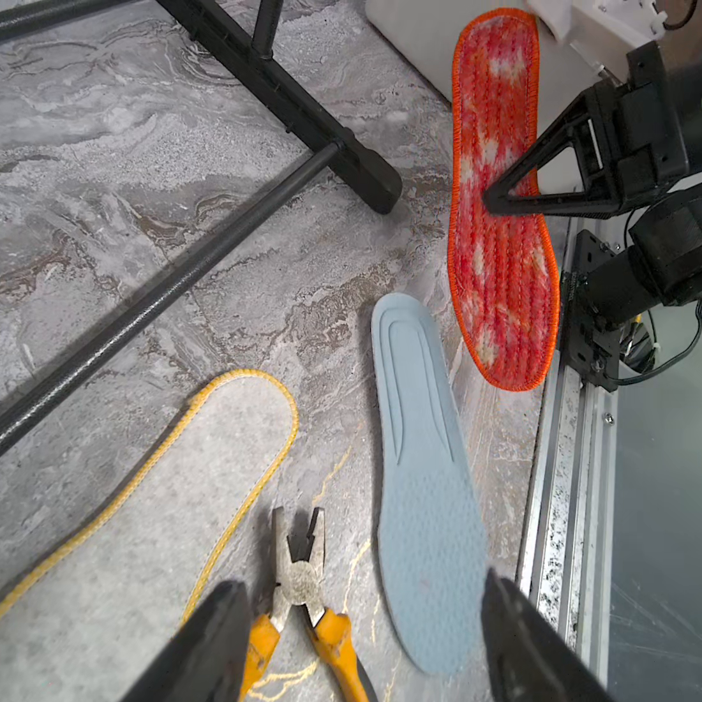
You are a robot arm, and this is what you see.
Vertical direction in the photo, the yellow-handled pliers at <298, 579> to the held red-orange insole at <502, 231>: up.
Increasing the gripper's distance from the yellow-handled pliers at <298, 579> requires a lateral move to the right.
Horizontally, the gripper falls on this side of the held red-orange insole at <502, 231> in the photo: left
